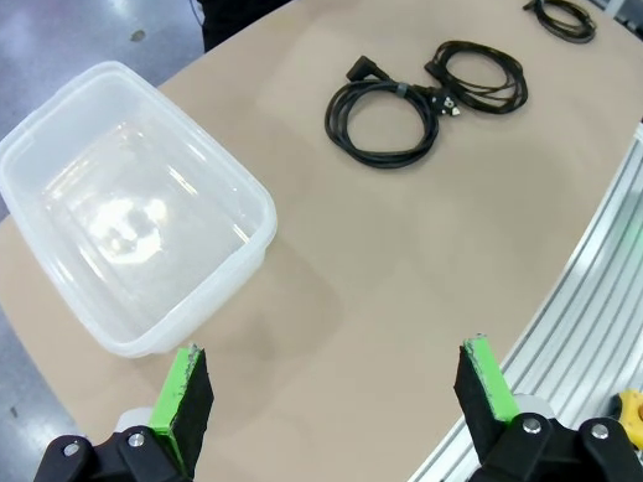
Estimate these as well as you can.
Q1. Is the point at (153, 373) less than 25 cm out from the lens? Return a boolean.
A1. false

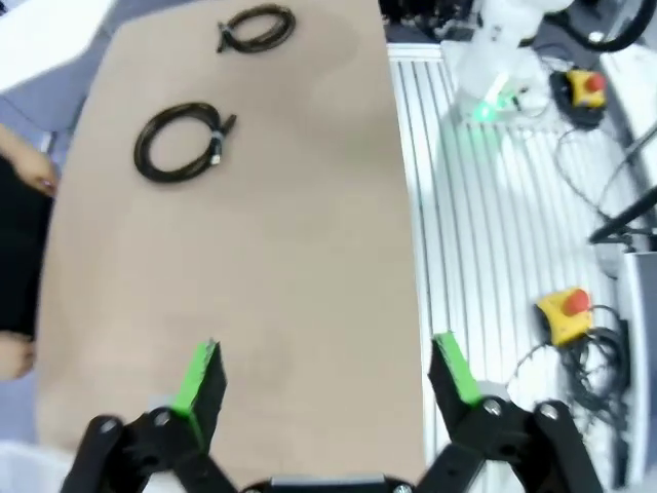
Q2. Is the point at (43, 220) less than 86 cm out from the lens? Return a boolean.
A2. true

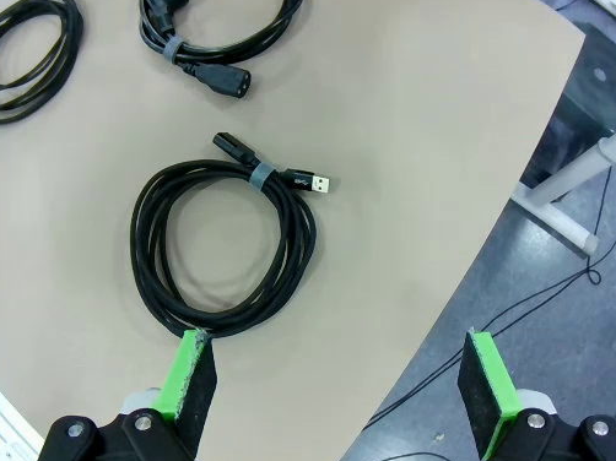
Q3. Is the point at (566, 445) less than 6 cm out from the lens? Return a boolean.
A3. false

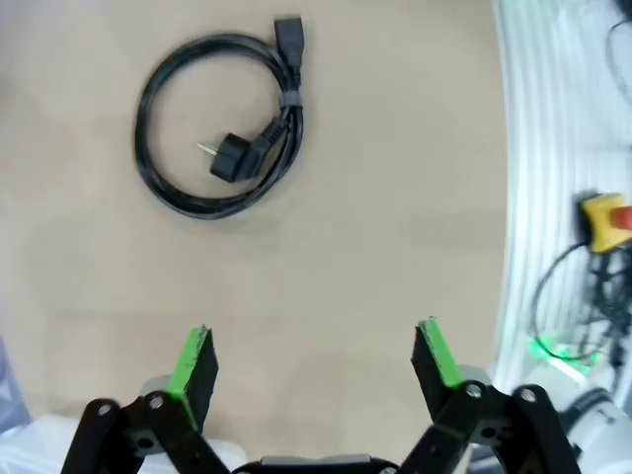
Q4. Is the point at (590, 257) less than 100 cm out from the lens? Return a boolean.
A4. true

